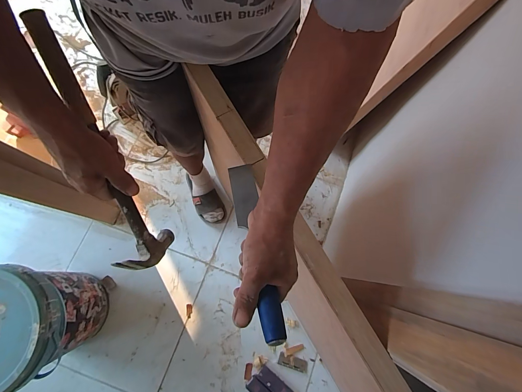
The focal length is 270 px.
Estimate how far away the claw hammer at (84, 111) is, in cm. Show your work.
Edges: (41, 9), (138, 269)
Actual size across the line of sight ≈ 37.3 cm
Size in pixels = √((138 - 41)² + (269 - 9)²) = 278 px
Distance = focal length × actual size / size in pixels = 270 × 37.3 / 278 = 36.2 cm
